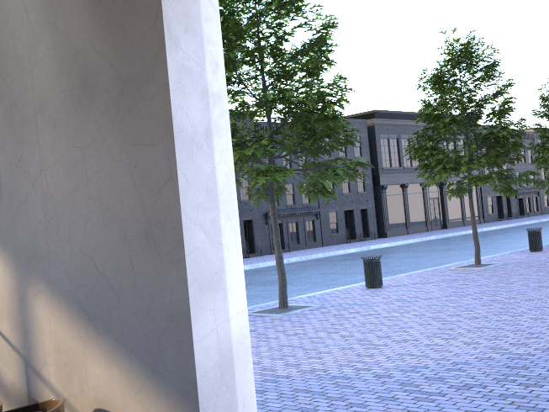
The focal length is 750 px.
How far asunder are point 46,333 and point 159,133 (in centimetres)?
210

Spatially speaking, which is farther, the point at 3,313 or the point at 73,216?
the point at 3,313

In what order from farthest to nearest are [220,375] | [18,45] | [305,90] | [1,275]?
[305,90] → [1,275] → [18,45] → [220,375]

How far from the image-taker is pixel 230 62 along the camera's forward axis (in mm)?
14689

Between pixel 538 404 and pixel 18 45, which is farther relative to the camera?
pixel 538 404

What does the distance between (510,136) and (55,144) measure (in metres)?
17.5

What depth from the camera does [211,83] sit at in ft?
16.0

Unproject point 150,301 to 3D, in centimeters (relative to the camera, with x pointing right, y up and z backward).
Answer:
(-82, -63, -486)

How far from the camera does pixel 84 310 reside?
5391 millimetres

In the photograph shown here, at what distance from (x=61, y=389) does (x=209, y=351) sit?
5.43ft

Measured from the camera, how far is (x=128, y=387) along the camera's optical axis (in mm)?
5073

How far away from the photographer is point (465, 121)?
67.6 ft

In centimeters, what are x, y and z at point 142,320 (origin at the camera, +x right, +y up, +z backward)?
(-88, -76, -492)

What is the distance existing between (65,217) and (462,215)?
50.8 metres

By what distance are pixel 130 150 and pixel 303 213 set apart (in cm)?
3647

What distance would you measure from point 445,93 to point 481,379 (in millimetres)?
13680

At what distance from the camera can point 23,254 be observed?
5.96 metres

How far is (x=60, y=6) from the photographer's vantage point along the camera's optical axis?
212 inches

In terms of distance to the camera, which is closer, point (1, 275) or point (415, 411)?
point (1, 275)

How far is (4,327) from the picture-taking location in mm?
6238

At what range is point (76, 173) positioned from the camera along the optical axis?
17.6 ft

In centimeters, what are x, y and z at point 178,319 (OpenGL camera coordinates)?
(-60, -71, -467)

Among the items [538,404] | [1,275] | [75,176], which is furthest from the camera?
[538,404]
